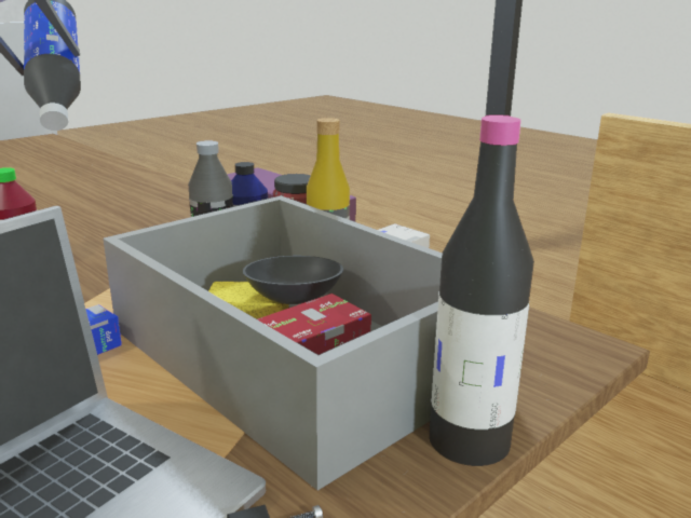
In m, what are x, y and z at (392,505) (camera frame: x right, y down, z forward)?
(0.039, 0.203, 0.545)

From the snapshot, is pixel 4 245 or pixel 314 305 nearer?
pixel 4 245

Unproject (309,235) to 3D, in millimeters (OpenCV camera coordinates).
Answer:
(-48, -31, 888)

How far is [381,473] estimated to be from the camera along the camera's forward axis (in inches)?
22.88

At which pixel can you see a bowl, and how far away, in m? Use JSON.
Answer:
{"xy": [293, 274], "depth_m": 0.844}

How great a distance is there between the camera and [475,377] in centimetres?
55.7

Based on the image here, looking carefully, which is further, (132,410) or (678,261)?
(678,261)

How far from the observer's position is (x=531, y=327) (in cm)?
83.6

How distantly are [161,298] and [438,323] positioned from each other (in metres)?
0.30

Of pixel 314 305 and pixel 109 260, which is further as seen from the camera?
pixel 109 260

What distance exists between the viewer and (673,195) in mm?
1721

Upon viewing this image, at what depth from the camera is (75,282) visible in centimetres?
62.2

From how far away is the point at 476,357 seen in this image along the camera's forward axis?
21.67 inches

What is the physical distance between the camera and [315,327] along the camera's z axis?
2.211 ft

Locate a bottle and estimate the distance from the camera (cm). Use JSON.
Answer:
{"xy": [51, 64], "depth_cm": 76.5}

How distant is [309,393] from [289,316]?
17.5cm

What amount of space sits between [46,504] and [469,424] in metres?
0.35

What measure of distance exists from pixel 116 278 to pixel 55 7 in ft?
1.17

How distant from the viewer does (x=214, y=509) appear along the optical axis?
519 millimetres
